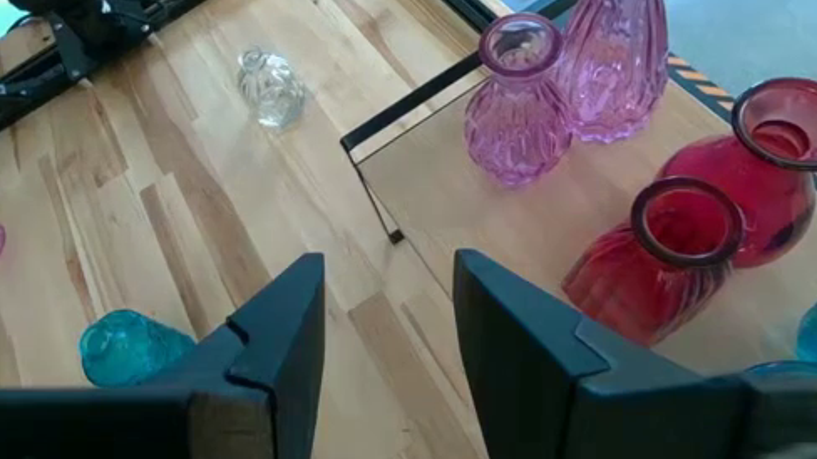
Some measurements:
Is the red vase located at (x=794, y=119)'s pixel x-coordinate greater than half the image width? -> Yes.
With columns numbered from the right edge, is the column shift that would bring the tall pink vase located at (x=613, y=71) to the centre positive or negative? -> Positive.
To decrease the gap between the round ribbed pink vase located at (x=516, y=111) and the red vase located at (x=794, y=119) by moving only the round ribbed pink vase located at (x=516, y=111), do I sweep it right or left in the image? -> Right.
